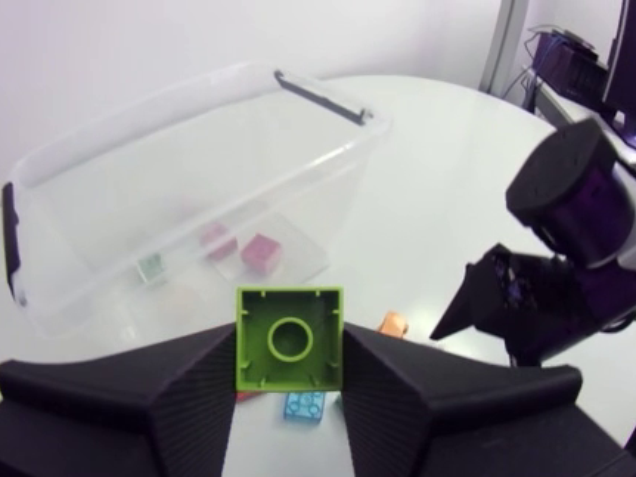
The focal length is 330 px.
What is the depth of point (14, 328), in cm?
29.7
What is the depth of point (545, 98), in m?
0.889
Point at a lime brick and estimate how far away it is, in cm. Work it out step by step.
Location: (291, 340)
Edge pixels: (289, 288), (289, 392)
Size in the image = 392 - 288 = 104 px
True size ≈ 3.2 cm
Distance from the camera = focal length · true size / size in the image = 330 · 3.2 / 104 = 10.2 cm
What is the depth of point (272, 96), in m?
0.333
